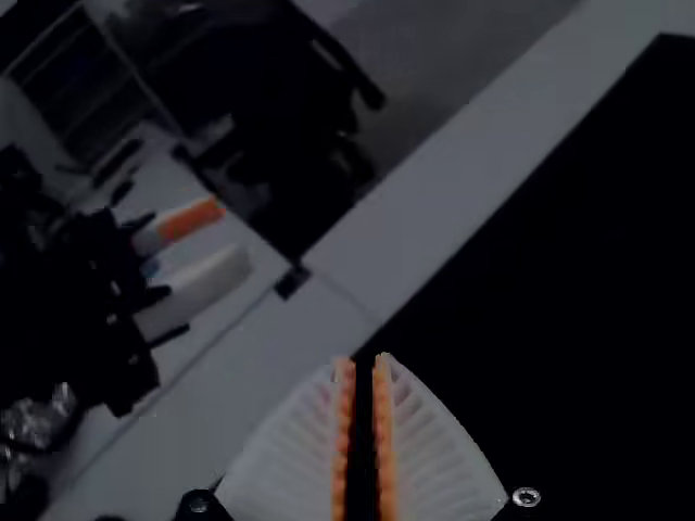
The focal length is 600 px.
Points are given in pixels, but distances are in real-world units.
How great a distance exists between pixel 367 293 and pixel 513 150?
0.263 metres

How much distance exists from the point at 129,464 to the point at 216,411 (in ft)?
0.494

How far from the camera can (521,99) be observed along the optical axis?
2.659 feet

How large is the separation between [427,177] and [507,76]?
268mm

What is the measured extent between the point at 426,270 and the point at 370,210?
0.659ft

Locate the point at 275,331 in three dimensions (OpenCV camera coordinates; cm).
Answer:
(-9.4, 6.8, 69.8)

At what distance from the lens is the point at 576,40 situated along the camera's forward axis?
864mm

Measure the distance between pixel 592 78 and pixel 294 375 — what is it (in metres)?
0.567

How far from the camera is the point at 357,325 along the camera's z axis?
62.4 centimetres

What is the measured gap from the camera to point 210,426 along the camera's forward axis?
2.079ft

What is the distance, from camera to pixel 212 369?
0.715 meters

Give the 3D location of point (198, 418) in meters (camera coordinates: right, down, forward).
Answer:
(-0.183, 0.168, 0.657)

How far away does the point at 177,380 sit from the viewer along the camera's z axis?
2.438 ft

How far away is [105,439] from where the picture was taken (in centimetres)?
73.9

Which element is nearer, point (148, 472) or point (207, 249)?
point (148, 472)

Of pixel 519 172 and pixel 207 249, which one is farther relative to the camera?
pixel 207 249

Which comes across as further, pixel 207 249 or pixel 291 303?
pixel 207 249

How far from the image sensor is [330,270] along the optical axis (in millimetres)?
742

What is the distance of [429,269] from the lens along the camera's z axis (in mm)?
631

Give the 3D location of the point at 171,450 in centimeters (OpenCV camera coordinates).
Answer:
(-21.4, 20.6, 63.9)

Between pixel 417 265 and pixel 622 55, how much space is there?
0.466 metres
